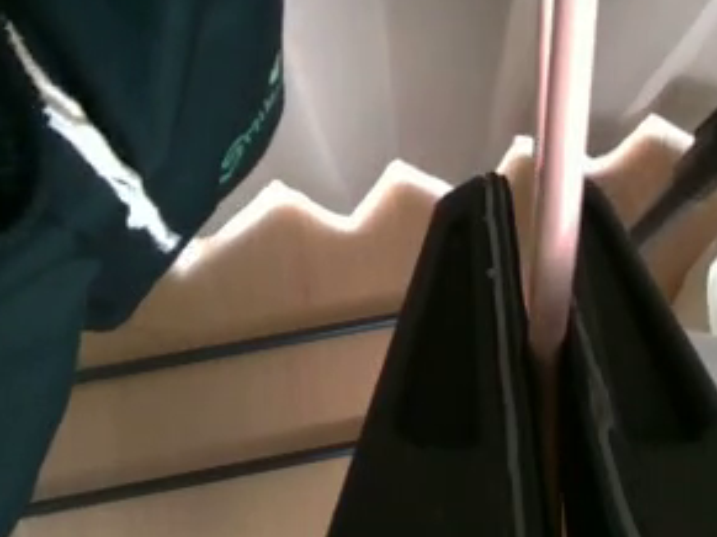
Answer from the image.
<question>Which object lies further away from the lens, point column 708, row 92 or point column 242, row 240?</question>
<answer>Point column 242, row 240.</answer>
<question>what is distance of point column 218, row 493 to the camera</question>
<answer>Approximately 115 centimeters.</answer>
<question>Looking at this photo, what's the depth of point column 161, row 353?</question>
<answer>Approximately 122 centimeters.</answer>
<question>What's the range from the camera to point column 360, row 274?</question>
<answer>Approximately 123 centimeters.</answer>
<question>What's the range from the camera to point column 203, row 479?</question>
<answer>Approximately 116 centimeters.</answer>
<question>From the camera, how far is point column 124, row 363?</question>
<answer>Approximately 121 centimeters.</answer>
<question>Estimate the true distance between point column 708, row 92 and point column 242, row 240.</question>
<answer>Approximately 72 centimeters.</answer>
